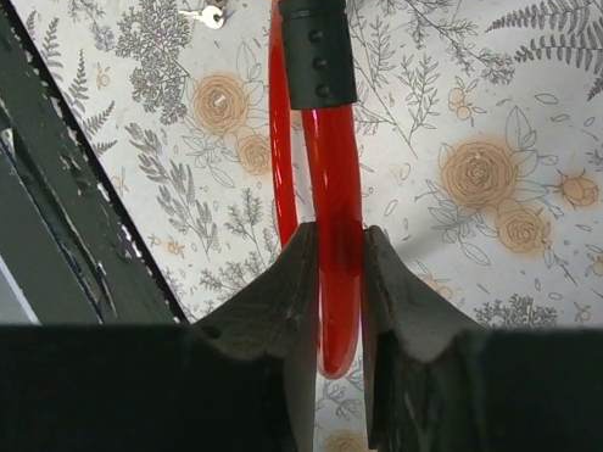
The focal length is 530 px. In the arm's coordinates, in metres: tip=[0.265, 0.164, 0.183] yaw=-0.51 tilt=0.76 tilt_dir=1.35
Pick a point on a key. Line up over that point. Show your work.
Key: pixel (208, 16)
Going straight down, the gripper lands at: (423, 157)
Gap right in the picture ≈ -0.137 m
Gap up in the picture ≈ 0.089 m
Picture right, in the arm's axes = (cos(yaw), sin(yaw)) = (cos(-0.51), sin(-0.51)) = (0.873, -0.488)
Picture up, in the arm's axes = (-sin(yaw), cos(yaw)) = (0.488, 0.873)
Move = gap right × picture right + gap up × picture up = -0.137 × (0.873, -0.488) + 0.089 × (0.488, 0.873) = (-0.076, 0.145) m
Target = tip + move = (0.265, 0.164) + (-0.076, 0.145) = (0.189, 0.309) m
Distance to move = √((-0.076)² + 0.145²) = 0.164 m
Lined up already (within 0.02 m)? 0.164 ≥ 0.02, so no
